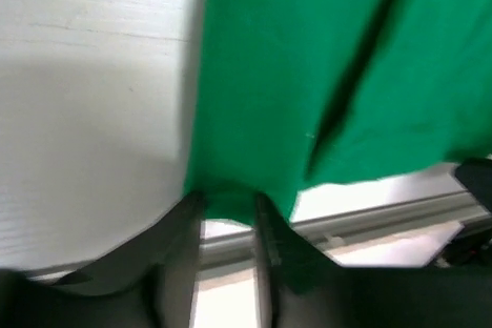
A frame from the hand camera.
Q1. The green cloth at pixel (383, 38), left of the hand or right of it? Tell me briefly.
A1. Right, I think.

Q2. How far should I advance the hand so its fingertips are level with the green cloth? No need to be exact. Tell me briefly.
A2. Around 38 mm to go.

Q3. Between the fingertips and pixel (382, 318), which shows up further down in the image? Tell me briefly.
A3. In the image, pixel (382, 318) appears further down.

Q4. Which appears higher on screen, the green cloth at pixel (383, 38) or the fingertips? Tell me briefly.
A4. In the image, the green cloth at pixel (383, 38) appears higher than the fingertips.

